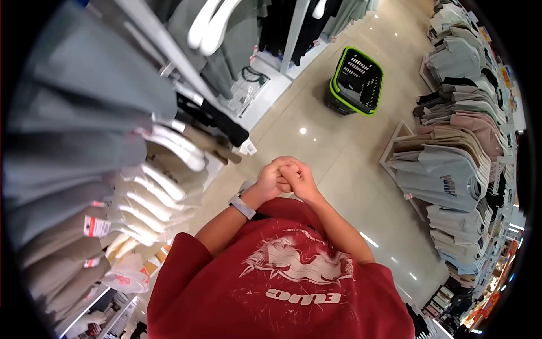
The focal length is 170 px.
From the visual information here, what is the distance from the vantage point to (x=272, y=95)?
1.309 meters

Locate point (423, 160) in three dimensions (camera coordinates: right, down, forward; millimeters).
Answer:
(934, -75, 728)

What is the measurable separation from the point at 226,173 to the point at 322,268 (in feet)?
3.997

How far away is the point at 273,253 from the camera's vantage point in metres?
0.284

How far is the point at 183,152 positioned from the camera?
0.552 m

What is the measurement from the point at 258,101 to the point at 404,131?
1.588 m

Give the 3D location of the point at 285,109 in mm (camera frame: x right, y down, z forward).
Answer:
(138, -531, 1380)

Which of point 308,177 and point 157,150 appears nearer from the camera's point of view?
point 308,177

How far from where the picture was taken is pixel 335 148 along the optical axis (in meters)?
1.415

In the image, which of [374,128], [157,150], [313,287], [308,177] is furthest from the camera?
[374,128]

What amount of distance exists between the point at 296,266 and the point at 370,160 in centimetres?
155.0

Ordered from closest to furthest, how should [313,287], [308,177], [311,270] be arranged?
[313,287] < [311,270] < [308,177]

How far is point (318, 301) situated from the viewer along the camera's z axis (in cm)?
19.1

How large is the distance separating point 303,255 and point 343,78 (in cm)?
148.6

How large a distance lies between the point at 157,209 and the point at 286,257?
1.829 feet

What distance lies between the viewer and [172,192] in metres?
0.575

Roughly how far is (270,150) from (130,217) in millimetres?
1116

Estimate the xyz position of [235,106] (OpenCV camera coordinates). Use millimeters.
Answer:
(-253, -514, 1248)

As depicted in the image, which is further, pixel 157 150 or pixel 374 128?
pixel 374 128

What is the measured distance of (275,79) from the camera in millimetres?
1304

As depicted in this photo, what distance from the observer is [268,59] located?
1.260 m

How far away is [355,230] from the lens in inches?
14.67
